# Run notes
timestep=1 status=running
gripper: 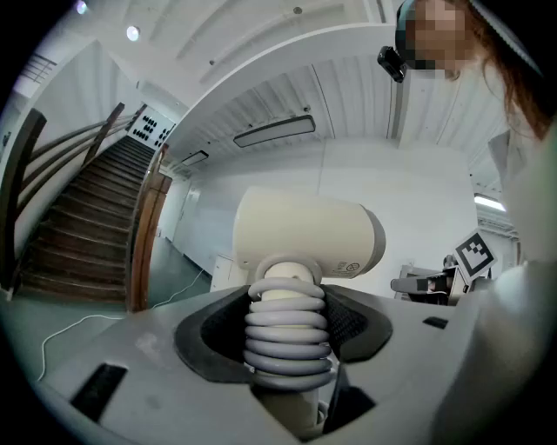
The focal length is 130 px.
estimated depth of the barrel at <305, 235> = 9.6 centimeters.
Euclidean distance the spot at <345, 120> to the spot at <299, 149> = 77.7 centimeters.
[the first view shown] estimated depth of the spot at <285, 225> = 9.6 centimeters.
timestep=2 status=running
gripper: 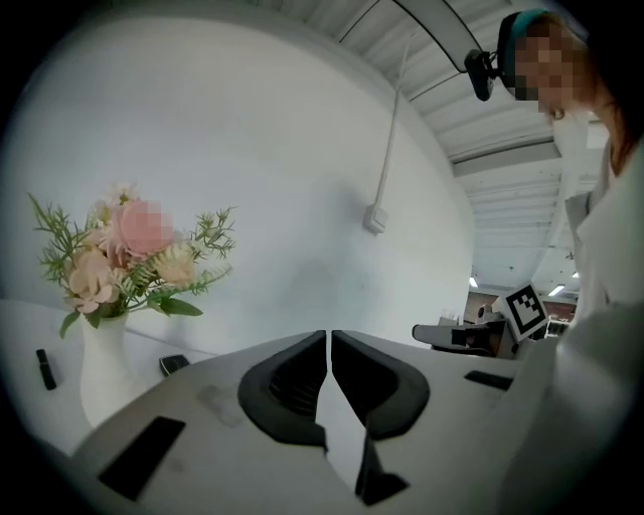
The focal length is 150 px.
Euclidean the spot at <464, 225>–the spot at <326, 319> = 178.4 centimeters.
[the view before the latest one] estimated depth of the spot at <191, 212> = 312.2 centimeters.
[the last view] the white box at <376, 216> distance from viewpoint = 52.9 centimeters.
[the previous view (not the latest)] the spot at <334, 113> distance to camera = 123.3 centimeters.
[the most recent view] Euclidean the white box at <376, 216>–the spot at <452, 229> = 103.8 centimeters.
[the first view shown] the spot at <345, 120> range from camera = 128.2 centimeters.
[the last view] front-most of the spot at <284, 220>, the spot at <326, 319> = The spot at <284, 220>.
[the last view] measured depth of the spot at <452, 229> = 105.7 centimeters.
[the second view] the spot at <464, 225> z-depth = 128.5 centimeters.
